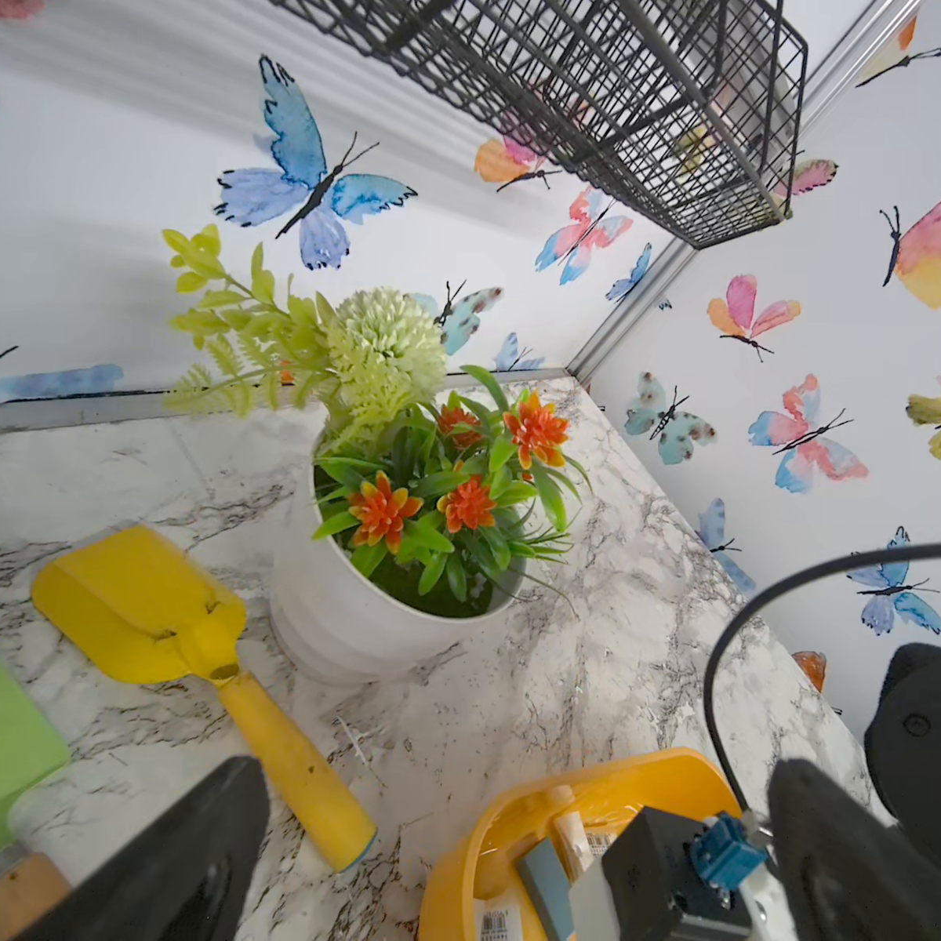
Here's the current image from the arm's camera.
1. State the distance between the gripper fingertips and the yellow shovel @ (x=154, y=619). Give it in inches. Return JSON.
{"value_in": 9.2}
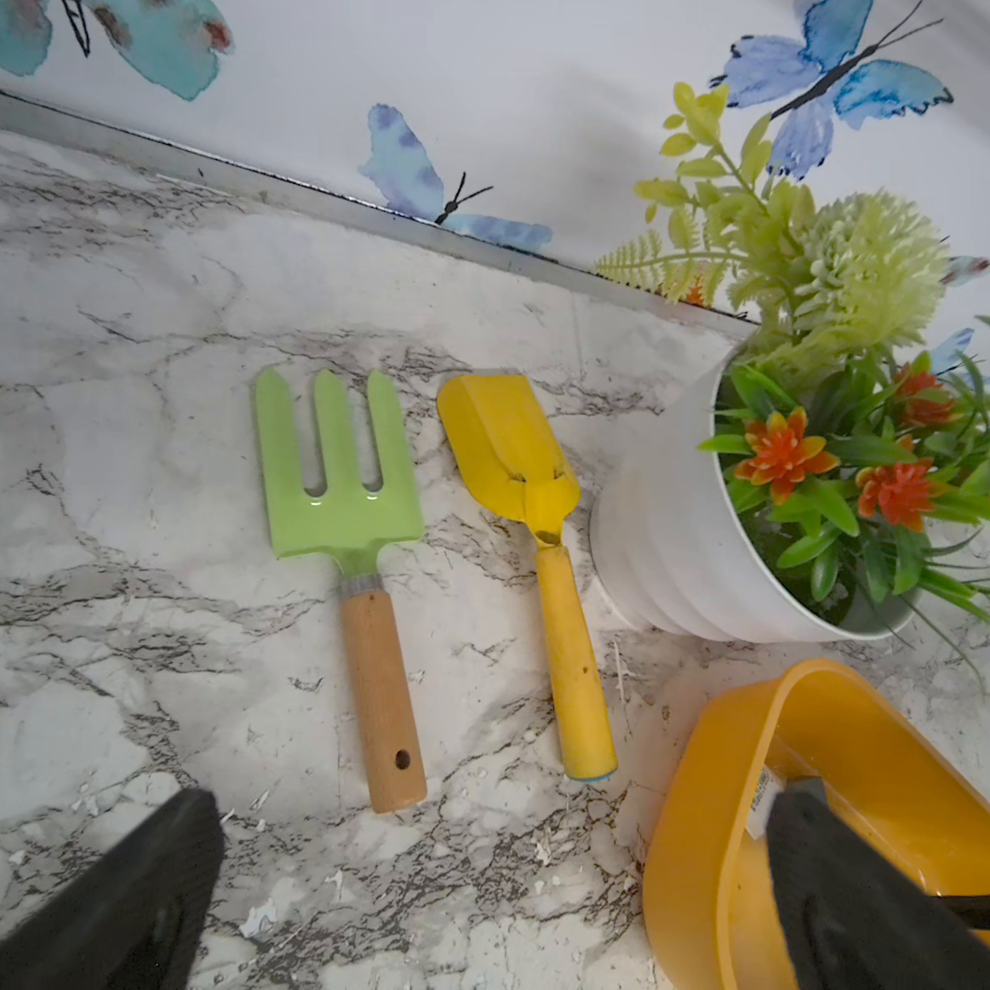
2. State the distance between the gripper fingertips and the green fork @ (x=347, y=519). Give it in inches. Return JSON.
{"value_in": 7.4}
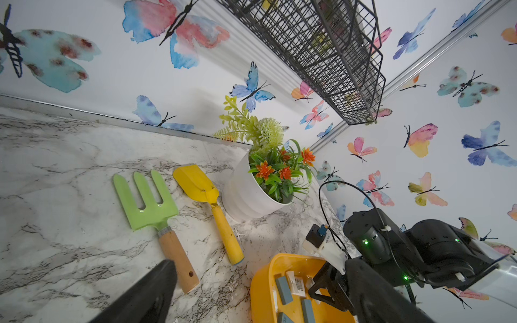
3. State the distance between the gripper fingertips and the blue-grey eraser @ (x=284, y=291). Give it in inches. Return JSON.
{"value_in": 13.0}
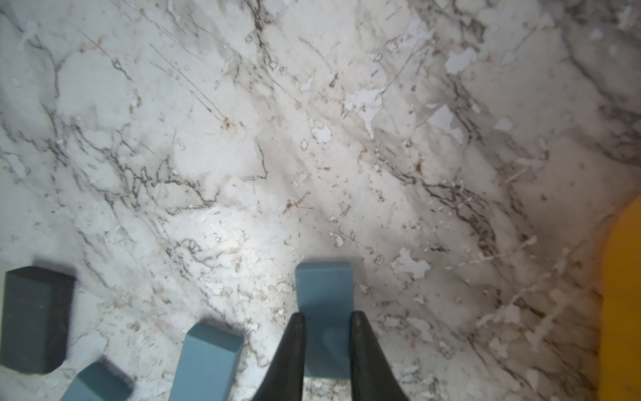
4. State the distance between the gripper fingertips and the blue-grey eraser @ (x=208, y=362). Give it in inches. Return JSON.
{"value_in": 2.2}
